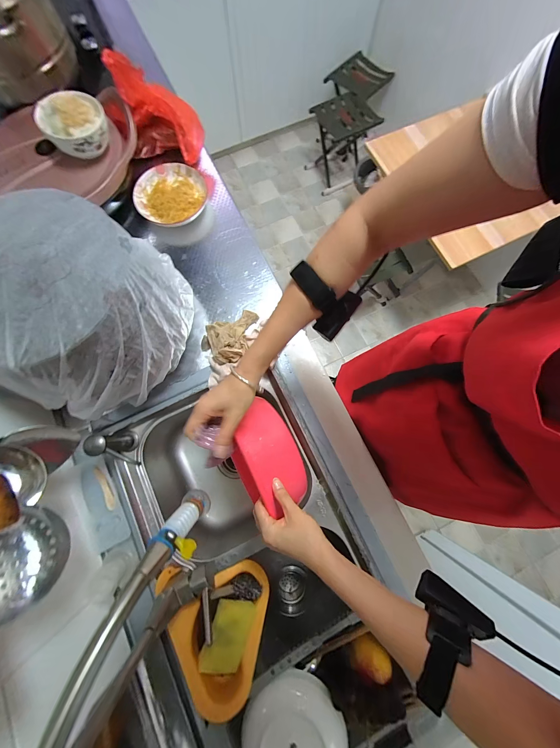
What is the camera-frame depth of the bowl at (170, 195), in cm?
71.4
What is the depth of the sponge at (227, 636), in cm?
51.3
